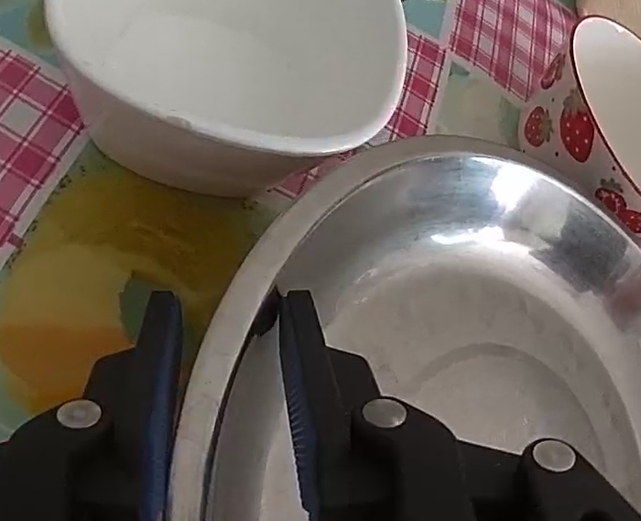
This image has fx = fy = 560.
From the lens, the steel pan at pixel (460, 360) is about 18 centimeters away.
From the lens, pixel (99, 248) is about 17 centimeters away.
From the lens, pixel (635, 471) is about 21 centimeters away.
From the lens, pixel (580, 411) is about 20 centimeters away.
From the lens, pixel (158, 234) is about 18 centimeters away.
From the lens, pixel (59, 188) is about 17 centimeters away.
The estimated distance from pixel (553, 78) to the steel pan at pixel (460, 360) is 14 centimeters.
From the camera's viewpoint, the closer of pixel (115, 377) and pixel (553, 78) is pixel (115, 377).
